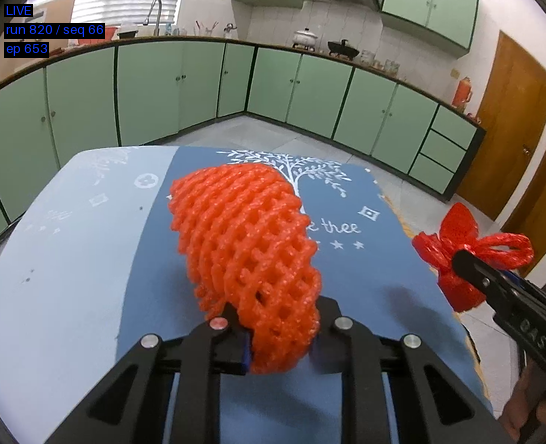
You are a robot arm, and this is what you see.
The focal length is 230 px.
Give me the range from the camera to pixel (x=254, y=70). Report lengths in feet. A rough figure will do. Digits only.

6

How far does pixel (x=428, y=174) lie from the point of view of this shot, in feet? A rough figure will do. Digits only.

5

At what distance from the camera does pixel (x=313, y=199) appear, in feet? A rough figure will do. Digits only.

1

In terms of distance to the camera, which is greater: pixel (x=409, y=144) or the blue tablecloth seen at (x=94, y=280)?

pixel (x=409, y=144)

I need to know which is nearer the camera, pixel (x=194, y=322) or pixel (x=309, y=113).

pixel (x=194, y=322)

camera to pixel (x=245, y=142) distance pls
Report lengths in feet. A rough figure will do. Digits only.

5

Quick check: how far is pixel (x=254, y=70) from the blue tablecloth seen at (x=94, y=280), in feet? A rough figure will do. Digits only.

7

